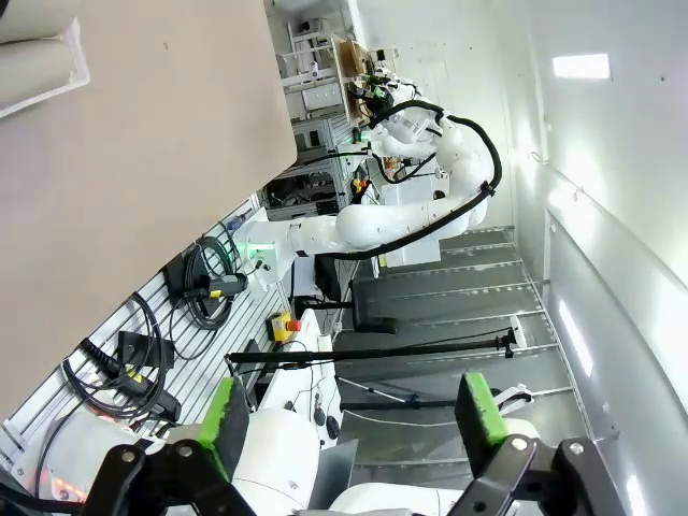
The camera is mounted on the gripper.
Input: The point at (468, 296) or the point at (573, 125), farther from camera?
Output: The point at (468, 296).
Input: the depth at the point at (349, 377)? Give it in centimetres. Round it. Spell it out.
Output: Three hundred seventeen centimetres.
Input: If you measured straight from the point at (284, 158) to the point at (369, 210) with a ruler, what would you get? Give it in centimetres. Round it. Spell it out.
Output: Thirty centimetres.
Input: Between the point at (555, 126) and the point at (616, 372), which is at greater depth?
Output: The point at (555, 126).
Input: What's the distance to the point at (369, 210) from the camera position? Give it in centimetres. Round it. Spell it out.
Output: One hundred one centimetres.
